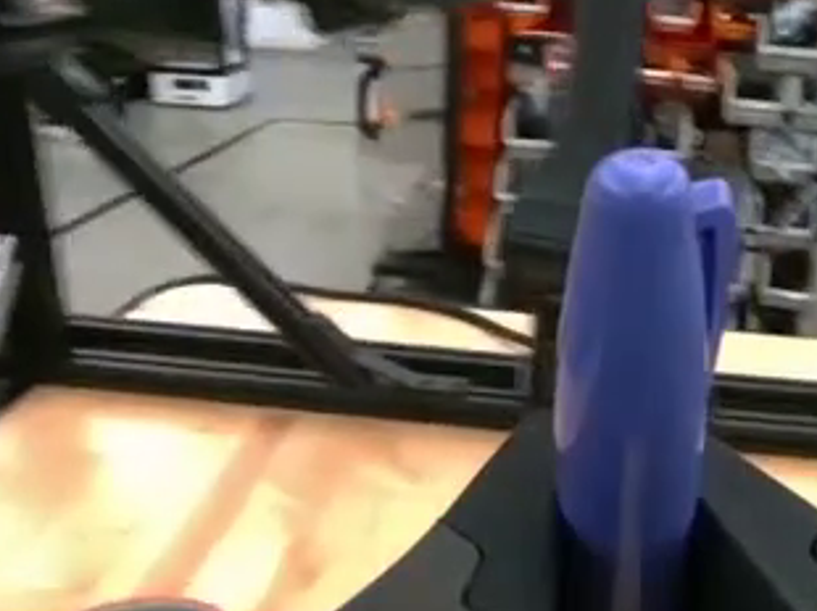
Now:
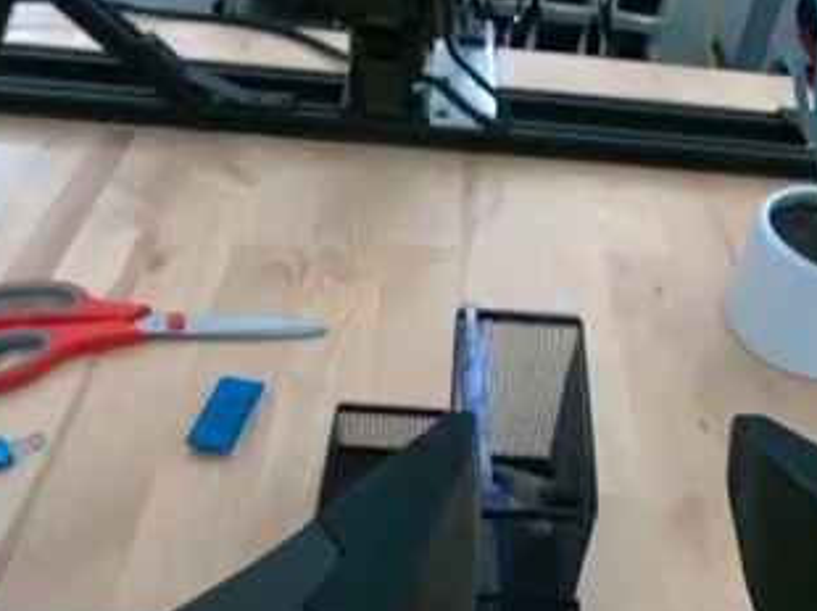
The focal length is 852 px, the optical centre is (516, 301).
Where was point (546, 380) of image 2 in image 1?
out of view
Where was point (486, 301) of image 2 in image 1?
out of view
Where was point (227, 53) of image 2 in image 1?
[397, 334]
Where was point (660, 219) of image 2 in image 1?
out of view
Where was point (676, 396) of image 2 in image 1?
out of view
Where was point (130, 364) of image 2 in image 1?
out of view
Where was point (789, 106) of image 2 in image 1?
out of view
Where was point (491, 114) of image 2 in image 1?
hidden
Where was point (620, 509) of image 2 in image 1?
out of view
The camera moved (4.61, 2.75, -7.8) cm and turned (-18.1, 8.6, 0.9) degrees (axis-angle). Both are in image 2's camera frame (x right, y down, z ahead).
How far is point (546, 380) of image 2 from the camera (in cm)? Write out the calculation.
In image 1: out of view, so can't triangulate
Depth by eye ≈ 37.0 cm
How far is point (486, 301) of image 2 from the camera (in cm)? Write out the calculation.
In image 1: out of view, so can't triangulate
Depth by eye ≈ 50.8 cm
